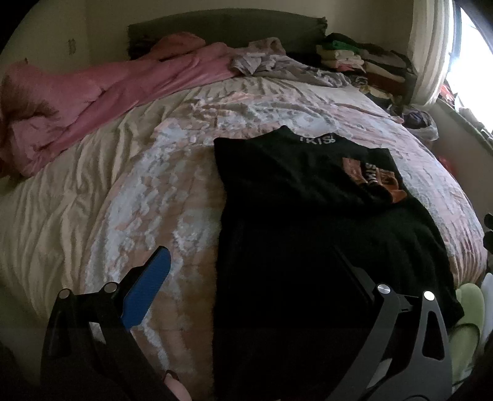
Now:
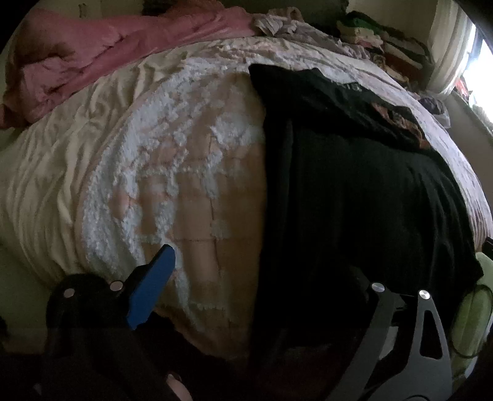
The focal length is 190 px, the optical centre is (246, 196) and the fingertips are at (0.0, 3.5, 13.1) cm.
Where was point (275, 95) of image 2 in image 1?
[232, 184]
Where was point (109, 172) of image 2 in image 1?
[99, 269]
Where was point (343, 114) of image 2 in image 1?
[300, 196]
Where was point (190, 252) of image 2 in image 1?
[165, 337]
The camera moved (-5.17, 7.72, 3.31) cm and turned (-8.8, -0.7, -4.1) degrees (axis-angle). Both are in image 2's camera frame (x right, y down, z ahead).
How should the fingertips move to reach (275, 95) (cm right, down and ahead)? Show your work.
Same point in image 1: (232, 184)
Lens distortion: too large to triangulate
Depth by eye ~ 22.8 cm
Right of the camera ~ 3.9 cm
Down from the camera ~ -13.6 cm
Offset = (right, down, depth) - fingertips = (3.9, -13.6, 22.8) - (0.0, 3.5, 13.1) = (3.9, -17.1, 9.7) cm
Between the fingers? no
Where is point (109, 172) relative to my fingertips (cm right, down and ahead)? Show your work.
Same point in image 1: (99, 269)
Lens distortion: too large to triangulate
Depth by eye ~ 16.0 cm
Right of the camera ~ -14.2 cm
Down from the camera ~ -2.5 cm
Offset = (right, down, depth) - fingertips = (-14.2, -2.5, 16.0) - (0.0, 3.5, 13.1) = (-14.2, -6.0, 2.9) cm
Between the fingers? no
